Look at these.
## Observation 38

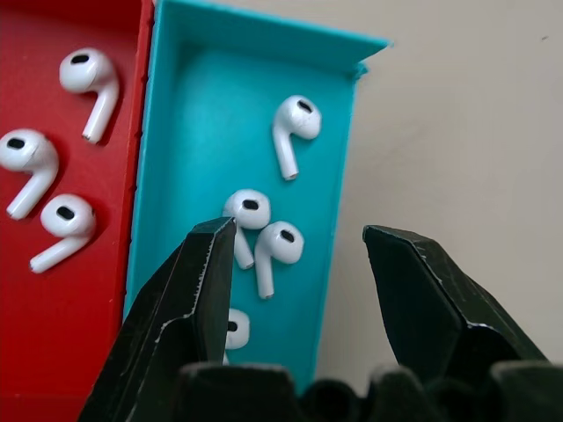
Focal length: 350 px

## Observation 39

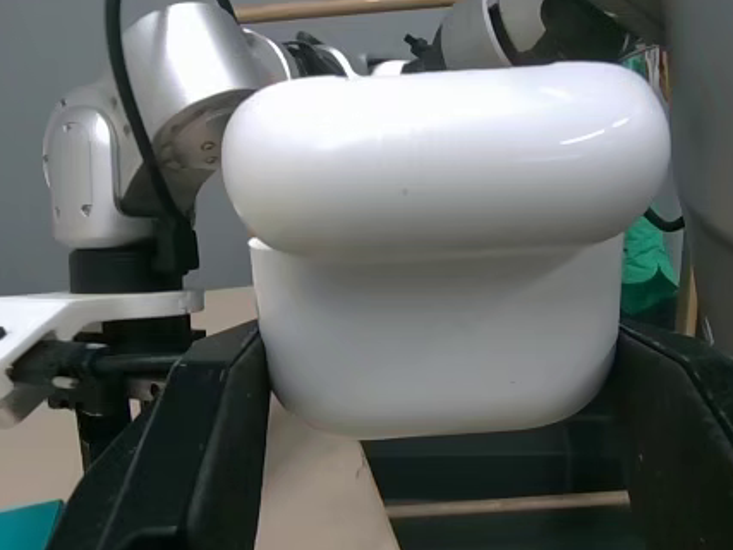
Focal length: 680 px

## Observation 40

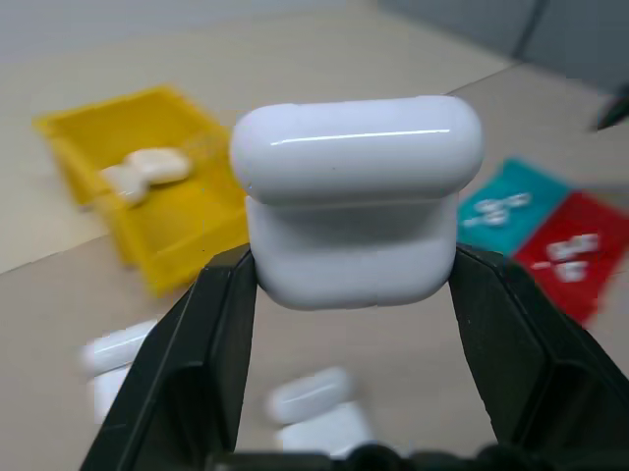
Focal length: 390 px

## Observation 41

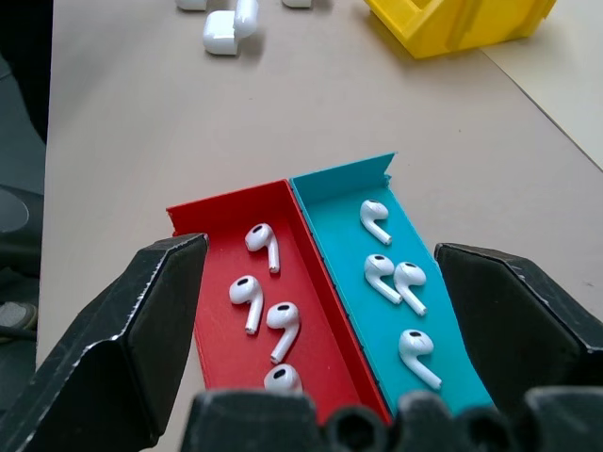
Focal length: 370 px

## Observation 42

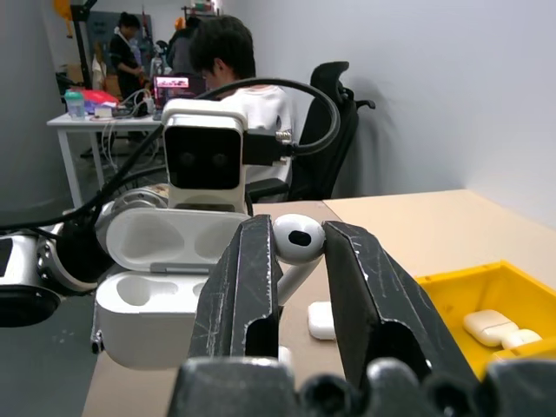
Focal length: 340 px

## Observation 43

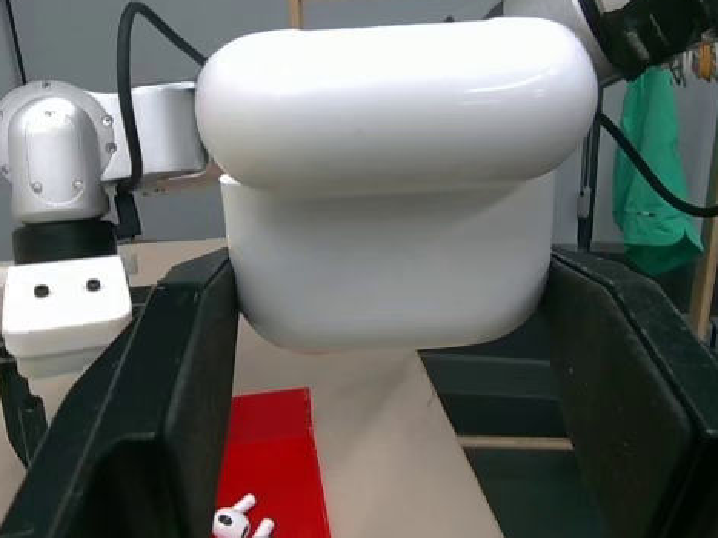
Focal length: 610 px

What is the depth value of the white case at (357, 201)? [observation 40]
About 7.7 centimeters
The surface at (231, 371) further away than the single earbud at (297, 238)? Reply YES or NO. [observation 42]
NO
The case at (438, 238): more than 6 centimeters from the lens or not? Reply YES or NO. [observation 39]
YES
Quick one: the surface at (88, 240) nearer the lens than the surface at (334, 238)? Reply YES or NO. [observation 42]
NO
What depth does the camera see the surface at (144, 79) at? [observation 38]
About 12.0 centimeters
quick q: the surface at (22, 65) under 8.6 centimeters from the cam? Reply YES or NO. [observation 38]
NO
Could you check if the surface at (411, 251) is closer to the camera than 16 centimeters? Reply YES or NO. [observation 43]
YES
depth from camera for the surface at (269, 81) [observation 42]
About 25.5 centimeters
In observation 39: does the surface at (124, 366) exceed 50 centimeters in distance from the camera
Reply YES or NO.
NO
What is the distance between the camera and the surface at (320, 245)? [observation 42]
About 9.7 centimeters
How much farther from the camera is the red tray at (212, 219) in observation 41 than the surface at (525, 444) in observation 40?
15.6 centimeters
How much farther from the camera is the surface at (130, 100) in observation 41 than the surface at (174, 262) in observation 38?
23.3 centimeters
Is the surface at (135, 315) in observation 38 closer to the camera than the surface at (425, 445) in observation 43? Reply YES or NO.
YES
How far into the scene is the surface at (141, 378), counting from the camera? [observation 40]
About 6.0 centimeters
